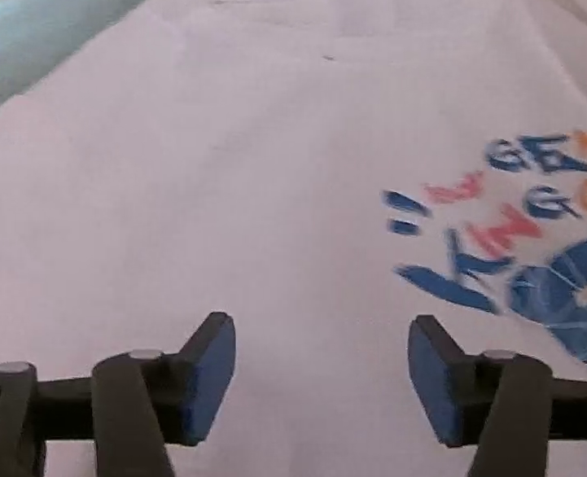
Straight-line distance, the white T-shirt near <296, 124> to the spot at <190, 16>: 8.4 cm.
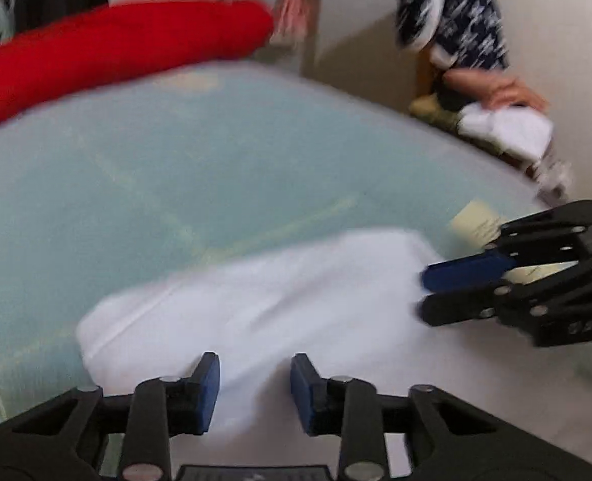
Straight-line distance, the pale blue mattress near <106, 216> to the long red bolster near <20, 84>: 40.3 cm.
